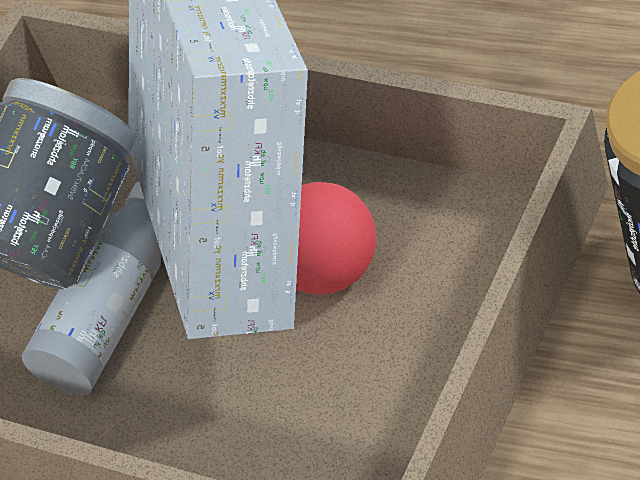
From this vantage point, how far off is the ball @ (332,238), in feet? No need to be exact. 4 ft
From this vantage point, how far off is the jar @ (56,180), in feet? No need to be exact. 4 ft
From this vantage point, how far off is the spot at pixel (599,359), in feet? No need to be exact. 4 ft
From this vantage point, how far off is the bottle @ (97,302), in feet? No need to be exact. 4 ft
